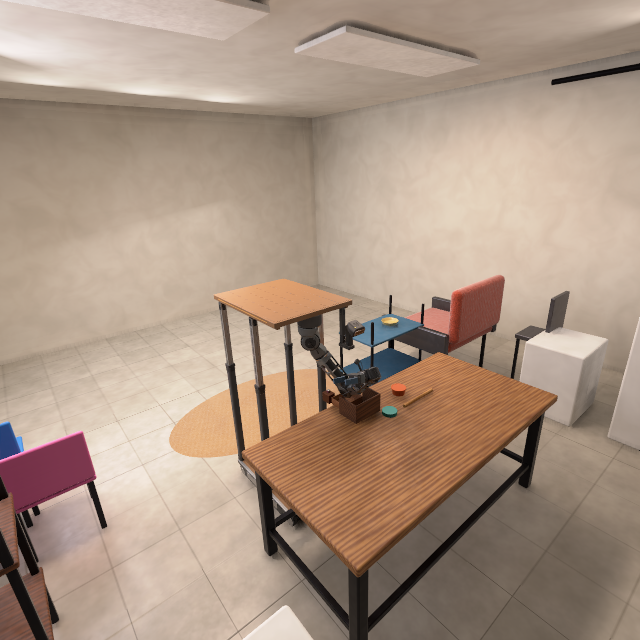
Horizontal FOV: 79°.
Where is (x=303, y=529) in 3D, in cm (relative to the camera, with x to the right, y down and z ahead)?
(-11.1, 141.5, 263.4)

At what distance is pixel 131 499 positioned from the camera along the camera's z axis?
2938mm

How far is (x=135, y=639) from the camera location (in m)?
2.043

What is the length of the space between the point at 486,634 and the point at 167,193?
6226 mm

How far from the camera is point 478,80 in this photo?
464.4 centimetres

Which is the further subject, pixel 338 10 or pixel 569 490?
pixel 569 490

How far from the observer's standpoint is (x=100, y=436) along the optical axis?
3.676 m

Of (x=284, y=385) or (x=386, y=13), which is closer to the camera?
(x=386, y=13)

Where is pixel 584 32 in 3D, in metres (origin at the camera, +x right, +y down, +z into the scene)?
(2.081, -2.262, 3.069)

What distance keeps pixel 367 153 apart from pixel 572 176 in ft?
10.367

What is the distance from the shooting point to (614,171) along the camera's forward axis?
4.010 meters

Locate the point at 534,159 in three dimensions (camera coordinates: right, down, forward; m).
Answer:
(2.504, -1.874, 4.554)

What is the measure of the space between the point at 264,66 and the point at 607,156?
357.5 centimetres

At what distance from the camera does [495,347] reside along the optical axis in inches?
202.85

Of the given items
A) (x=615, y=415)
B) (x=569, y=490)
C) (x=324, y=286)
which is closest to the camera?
(x=569, y=490)

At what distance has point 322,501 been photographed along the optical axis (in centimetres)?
186.4

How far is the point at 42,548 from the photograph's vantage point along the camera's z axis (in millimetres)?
2572

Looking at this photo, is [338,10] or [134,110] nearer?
[338,10]

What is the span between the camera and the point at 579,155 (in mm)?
4207

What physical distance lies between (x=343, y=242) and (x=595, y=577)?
239.78 inches

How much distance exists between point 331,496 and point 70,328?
5.266 meters

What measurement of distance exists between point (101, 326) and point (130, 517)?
387.5 cm

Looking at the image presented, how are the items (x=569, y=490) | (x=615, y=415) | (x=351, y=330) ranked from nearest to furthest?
(x=351, y=330) → (x=569, y=490) → (x=615, y=415)
